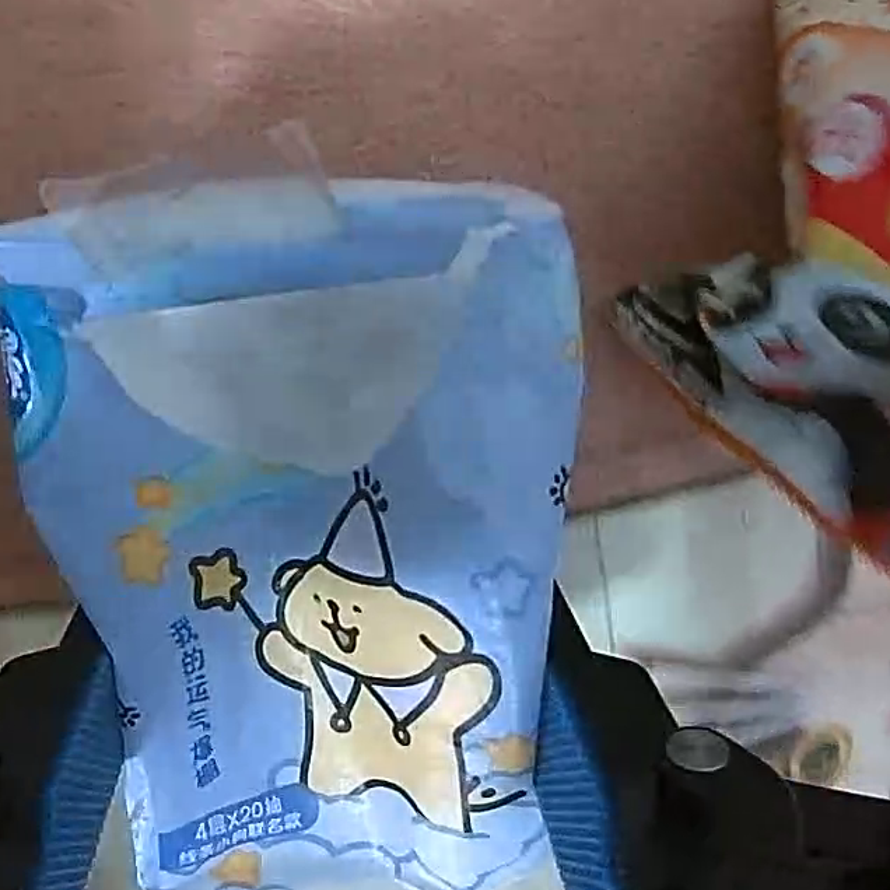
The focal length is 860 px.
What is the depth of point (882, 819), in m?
0.06
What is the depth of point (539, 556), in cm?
8.7
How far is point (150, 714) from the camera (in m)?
0.09
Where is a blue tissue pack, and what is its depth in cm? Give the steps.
Position in the image: (314, 531)
Endpoints: (50, 557), (559, 540)
Size in the image = sqrt((559 - 50)**2 + (557 - 540)**2) = 509 px
Physical size ~ 5.5 cm
Distance = focal length * physical size / size in the image = 860 * 5.5 / 509 = 9.3 cm
